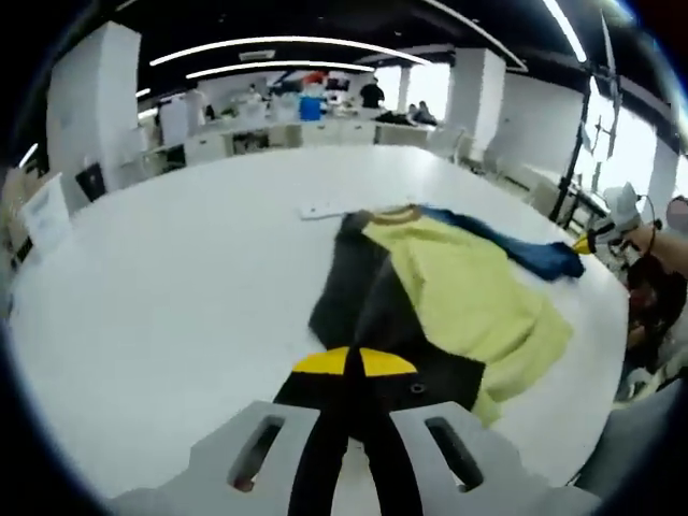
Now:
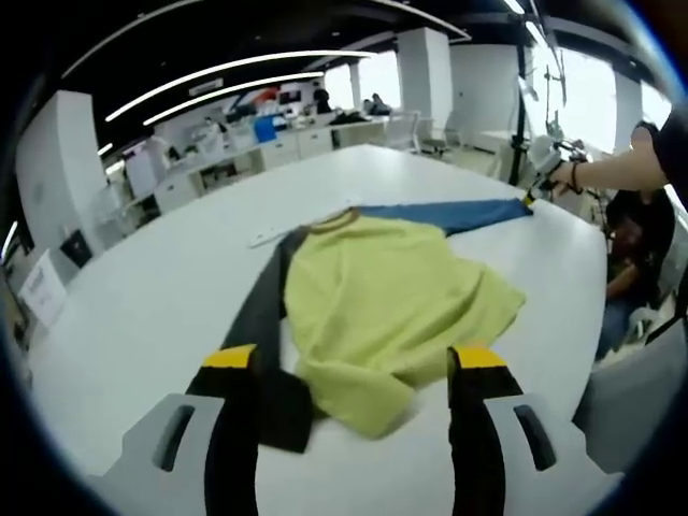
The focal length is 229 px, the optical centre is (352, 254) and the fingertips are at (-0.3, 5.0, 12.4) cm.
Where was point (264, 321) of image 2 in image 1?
[339, 305]
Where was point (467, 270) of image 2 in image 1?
[528, 296]
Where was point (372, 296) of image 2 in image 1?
[447, 302]
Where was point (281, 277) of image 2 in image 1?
[349, 261]
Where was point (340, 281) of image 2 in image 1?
[417, 279]
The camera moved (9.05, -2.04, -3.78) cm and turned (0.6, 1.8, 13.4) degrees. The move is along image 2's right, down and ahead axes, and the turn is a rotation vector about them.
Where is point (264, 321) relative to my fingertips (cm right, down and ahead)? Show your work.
Same point in image 1: (339, 305)
Lens distortion: too large to triangulate
Depth ≈ 26.9 cm
Right of the camera ≈ -11.2 cm
Down from the camera ≈ 8.7 cm
Offset = (right, down, depth) − fingertips = (-11.2, 8.7, 26.9) − (-0.3, 5.0, 12.4) = (-10.9, 3.7, 14.5) cm
Between the fingers? no
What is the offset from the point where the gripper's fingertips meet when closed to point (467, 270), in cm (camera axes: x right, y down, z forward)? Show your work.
Same point in image 1: (528, 296)
Lens distortion: too large to triangulate
Depth ≈ 31.5 cm
Right of the camera ≈ 17.3 cm
Down from the camera ≈ 2.5 cm
Offset = (right, down, depth) − fingertips = (17.3, 2.5, 31.5) − (-0.3, 5.0, 12.4) = (17.6, -2.5, 19.1) cm
Between the fingers? no
